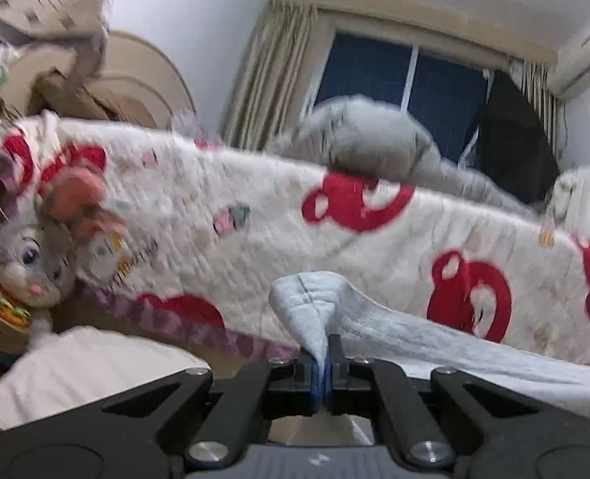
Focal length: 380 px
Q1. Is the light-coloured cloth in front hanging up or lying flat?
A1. It is hanging up, raised at one point and draping down.

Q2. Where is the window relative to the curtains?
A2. The window is between the curtains, with one on each side.

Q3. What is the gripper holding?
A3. A light grey-white cloth

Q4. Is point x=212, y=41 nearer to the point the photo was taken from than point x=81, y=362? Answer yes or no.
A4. no

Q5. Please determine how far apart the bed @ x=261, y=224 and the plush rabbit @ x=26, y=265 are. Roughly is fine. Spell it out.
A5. forty-seven centimetres

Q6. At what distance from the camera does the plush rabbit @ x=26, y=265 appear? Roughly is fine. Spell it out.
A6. fifty-seven centimetres

